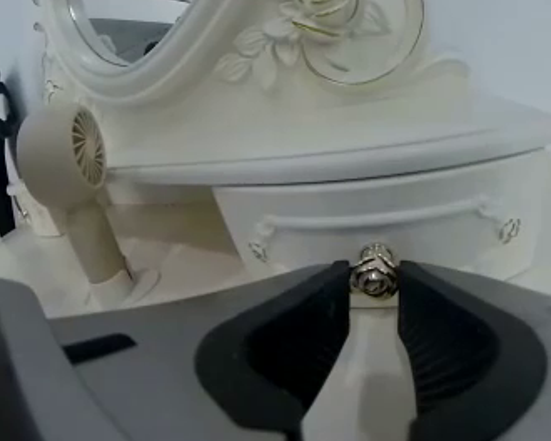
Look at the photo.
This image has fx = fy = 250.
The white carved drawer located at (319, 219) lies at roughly 5.0 inches from the camera.
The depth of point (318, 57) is 7.5 inches.
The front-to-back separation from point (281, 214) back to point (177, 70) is 4.6 inches.
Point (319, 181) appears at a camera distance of 4.7 inches.
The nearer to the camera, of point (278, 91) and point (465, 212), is point (465, 212).
